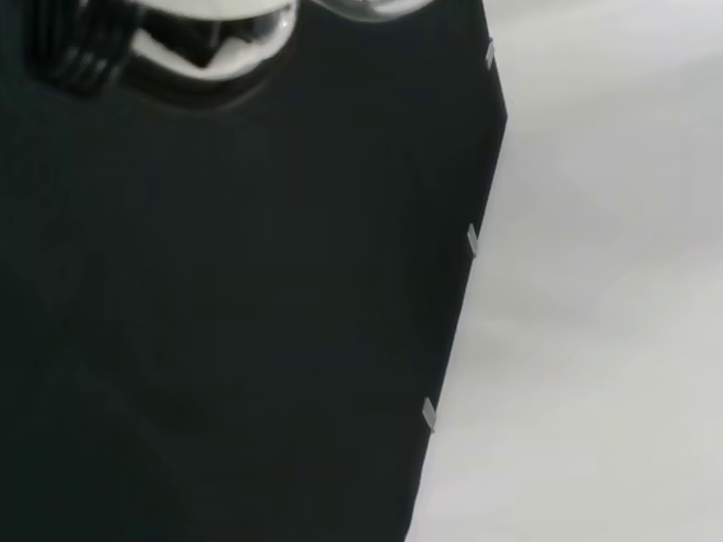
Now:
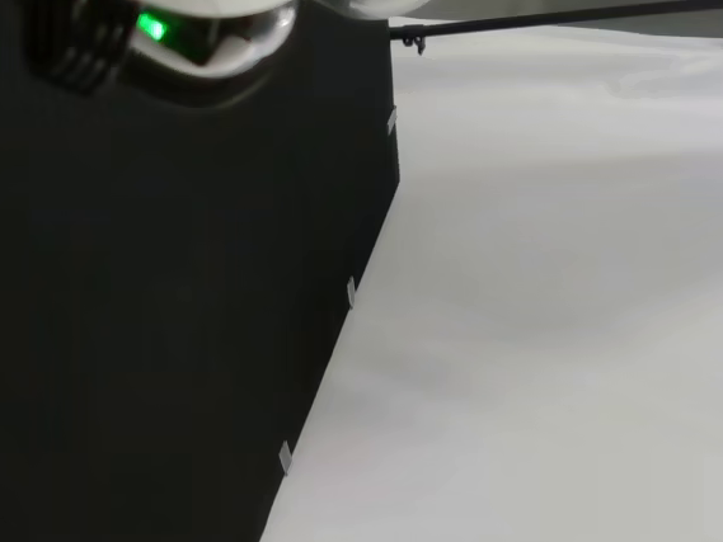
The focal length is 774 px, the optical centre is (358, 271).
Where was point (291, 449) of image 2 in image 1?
[434, 406]
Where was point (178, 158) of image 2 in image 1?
[269, 122]
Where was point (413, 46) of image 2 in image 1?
out of view
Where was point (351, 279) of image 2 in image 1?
[471, 227]
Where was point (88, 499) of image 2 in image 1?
[236, 472]
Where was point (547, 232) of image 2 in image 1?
[677, 143]
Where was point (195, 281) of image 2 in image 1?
[307, 246]
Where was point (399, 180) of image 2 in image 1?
[507, 117]
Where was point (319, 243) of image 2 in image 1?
[430, 192]
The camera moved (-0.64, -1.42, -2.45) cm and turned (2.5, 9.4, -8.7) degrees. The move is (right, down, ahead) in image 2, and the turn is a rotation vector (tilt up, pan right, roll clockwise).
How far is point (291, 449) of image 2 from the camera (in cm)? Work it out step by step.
In image 1: (434, 406)
Lens distortion: small
With the camera's turn undone = (434, 406) rotated by (-2.5, -9.4, 8.7) degrees = (283, 441)
Disparity in x = 283 - 291 = -8 px, too small to triangulate
Depth ≈ 86.3 cm
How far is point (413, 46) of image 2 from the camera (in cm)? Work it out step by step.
In image 1: out of view, so can't triangulate
Depth ≈ 141.9 cm
